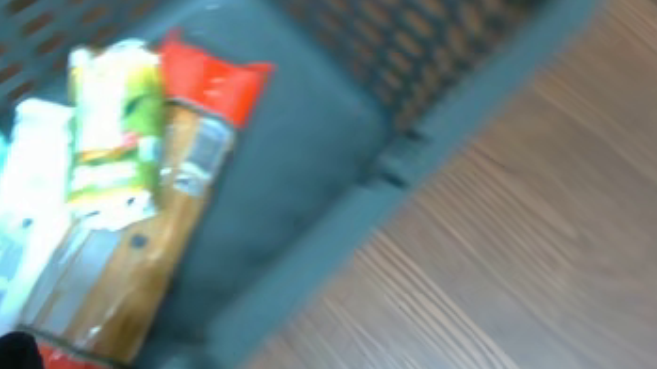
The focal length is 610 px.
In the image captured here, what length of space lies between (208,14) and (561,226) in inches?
13.66

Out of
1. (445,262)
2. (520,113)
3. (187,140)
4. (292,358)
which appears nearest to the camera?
(187,140)

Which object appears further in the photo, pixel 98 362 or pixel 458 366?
pixel 458 366

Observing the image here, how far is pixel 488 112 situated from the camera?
0.732 ft

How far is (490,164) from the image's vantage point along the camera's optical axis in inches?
20.68

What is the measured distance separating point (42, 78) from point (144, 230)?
14.8 cm

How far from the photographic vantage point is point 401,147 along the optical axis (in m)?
0.215

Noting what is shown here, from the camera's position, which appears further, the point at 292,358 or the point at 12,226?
the point at 292,358

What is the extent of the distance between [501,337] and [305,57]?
27.3 cm

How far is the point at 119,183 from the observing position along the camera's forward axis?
0.390 meters

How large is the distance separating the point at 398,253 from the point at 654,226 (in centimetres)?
22.9

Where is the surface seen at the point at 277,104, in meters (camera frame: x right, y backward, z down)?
(-0.040, -0.490, -0.064)

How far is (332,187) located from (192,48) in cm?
15.0

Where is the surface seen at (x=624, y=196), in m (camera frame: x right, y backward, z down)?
(0.260, -0.526, 0.011)

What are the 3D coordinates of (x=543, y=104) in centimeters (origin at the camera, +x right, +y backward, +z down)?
(19.7, -54.9, -7.3)

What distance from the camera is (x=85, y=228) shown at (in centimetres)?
40.0

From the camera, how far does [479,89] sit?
0.739 feet

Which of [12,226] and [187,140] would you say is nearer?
[12,226]

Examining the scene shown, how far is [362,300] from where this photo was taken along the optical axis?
0.479 m

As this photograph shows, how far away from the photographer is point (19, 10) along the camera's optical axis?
0.398 metres

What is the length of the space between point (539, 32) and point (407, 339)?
0.970ft

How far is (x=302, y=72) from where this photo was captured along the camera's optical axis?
19.68 inches

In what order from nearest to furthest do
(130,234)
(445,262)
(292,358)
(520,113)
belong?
1. (130,234)
2. (292,358)
3. (445,262)
4. (520,113)
